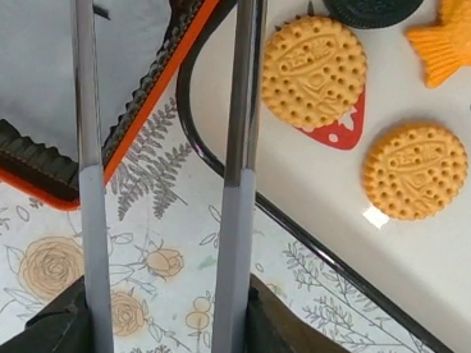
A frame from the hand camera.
Query: If the wrist turned the camera away from the round cookie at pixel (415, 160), would it be turning left or right?
Result: Left.
Query: Which of the image's two halves, right or left, should you print if you want the round cookie out of the print?
Result: Left.
